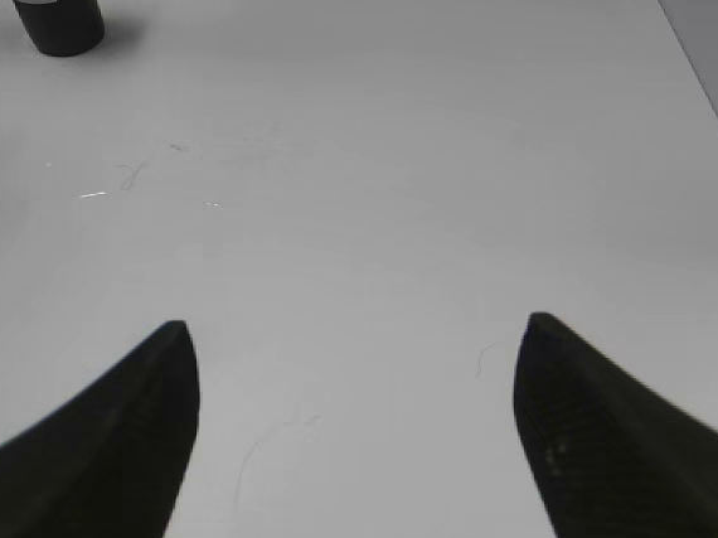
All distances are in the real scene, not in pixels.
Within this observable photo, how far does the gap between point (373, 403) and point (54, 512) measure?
27.3 centimetres

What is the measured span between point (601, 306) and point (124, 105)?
0.363 m

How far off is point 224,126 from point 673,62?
1.192 feet

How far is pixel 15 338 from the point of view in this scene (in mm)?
354

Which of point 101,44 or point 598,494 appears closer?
point 598,494

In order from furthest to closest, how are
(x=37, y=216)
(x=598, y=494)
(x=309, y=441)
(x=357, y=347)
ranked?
(x=37, y=216)
(x=357, y=347)
(x=309, y=441)
(x=598, y=494)

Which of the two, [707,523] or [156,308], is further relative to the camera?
[156,308]

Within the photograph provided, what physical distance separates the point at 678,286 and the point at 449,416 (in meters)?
0.168

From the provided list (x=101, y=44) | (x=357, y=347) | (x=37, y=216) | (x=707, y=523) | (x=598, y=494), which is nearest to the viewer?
(x=707, y=523)

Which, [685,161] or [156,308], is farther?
[685,161]

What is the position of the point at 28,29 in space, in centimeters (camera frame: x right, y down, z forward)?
(-25.6, -18.5, 47.6)

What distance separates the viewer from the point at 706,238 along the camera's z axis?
1.304ft

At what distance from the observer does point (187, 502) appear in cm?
30.6

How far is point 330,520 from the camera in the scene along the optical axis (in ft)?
0.990

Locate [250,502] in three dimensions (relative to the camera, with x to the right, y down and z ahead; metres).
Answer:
(-0.052, 0.112, 0.307)

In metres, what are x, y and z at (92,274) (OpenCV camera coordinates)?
(-0.161, 0.003, 0.378)

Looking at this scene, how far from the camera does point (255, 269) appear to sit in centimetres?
38.1

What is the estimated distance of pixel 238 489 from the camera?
1.015 ft

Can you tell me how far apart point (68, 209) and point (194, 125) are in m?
0.106

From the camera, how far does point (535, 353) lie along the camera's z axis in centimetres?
11.0

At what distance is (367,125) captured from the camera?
453mm

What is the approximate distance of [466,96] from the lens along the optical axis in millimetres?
472

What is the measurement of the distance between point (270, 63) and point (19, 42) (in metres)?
0.206
